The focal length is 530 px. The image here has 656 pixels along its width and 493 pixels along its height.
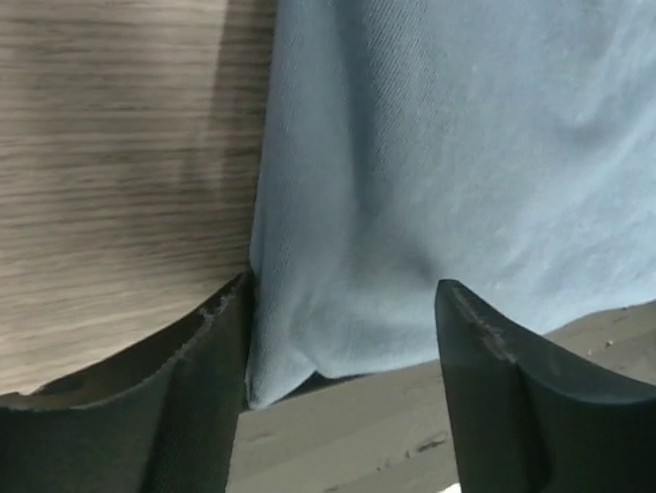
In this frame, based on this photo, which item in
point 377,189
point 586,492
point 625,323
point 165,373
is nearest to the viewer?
point 586,492

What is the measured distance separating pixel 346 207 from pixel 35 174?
7.2 cm

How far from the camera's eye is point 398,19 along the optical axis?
0.392 ft

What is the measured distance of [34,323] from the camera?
0.132 meters

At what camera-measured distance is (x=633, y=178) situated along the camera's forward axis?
0.198m

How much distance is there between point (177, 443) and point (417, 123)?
0.094m

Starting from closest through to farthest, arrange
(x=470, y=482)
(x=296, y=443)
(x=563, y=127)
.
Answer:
1. (x=470, y=482)
2. (x=563, y=127)
3. (x=296, y=443)

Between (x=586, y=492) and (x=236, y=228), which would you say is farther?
(x=236, y=228)

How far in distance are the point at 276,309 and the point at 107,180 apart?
5.3 cm

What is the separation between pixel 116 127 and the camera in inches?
4.56

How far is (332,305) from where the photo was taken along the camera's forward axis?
15.5 cm

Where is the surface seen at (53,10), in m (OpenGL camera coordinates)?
(-0.051, 0.044, -0.100)

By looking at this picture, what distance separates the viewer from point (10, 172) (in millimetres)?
111

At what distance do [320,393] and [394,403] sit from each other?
42 mm

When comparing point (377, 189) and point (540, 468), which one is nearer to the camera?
point (540, 468)

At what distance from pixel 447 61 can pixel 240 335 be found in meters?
0.088

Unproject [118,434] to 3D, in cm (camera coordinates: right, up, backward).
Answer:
(-2.5, -2.2, -6.6)

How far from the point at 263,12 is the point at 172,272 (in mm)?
69

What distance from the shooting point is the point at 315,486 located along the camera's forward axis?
22.6 cm

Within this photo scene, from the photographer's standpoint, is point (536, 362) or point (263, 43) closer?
point (536, 362)

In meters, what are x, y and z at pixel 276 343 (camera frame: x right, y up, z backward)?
(-0.014, -0.027, -0.150)

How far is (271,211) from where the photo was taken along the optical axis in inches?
5.26

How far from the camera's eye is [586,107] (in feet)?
0.547
